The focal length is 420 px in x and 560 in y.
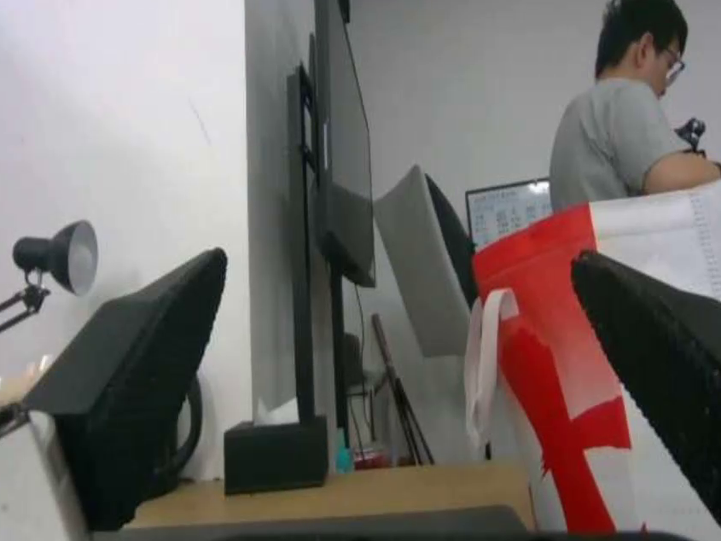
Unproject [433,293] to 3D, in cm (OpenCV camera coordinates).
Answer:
(36.6, 8.5, 203.3)

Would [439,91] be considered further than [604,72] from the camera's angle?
Yes

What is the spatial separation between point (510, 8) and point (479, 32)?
11.97 inches

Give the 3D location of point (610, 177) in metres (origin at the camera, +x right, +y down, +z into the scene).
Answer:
(0.659, -0.185, 1.065)

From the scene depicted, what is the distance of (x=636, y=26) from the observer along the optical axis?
3.849 ft

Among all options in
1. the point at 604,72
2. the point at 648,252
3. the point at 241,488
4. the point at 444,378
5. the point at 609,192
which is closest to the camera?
the point at 648,252

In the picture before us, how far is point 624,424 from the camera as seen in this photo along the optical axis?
0.315 m

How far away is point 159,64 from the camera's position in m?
1.126

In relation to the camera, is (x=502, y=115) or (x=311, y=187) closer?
(x=311, y=187)

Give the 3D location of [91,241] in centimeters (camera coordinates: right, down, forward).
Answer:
(-59.8, -5.0, 91.8)

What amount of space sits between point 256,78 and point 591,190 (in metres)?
0.946

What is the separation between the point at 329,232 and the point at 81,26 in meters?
0.894

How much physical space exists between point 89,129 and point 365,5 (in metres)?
3.182

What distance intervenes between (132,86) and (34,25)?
375 millimetres

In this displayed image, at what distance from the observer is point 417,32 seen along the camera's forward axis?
11.995 feet

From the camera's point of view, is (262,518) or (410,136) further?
(410,136)

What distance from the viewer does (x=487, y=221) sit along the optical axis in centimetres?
228.8

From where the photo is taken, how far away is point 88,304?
1.060 meters

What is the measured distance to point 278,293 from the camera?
1195 millimetres

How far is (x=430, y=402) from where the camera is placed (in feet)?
11.026

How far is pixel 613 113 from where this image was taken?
1055mm

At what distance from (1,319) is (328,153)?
90.9cm

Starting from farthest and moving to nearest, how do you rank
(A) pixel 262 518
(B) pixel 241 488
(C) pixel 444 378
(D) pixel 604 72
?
(C) pixel 444 378 > (D) pixel 604 72 > (B) pixel 241 488 > (A) pixel 262 518
